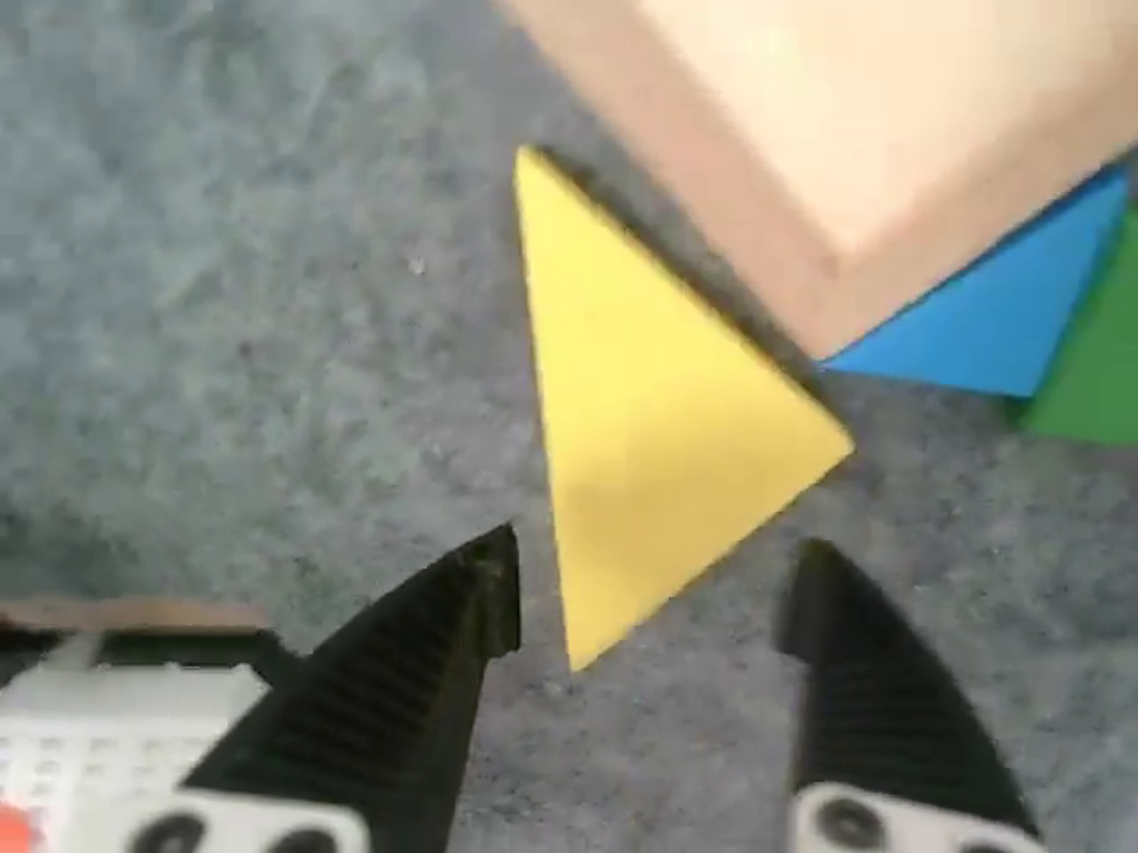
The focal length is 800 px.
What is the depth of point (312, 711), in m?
0.087
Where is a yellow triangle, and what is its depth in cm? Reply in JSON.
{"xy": [649, 418], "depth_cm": 12.7}
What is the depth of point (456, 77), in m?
0.113
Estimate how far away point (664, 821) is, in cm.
18.5
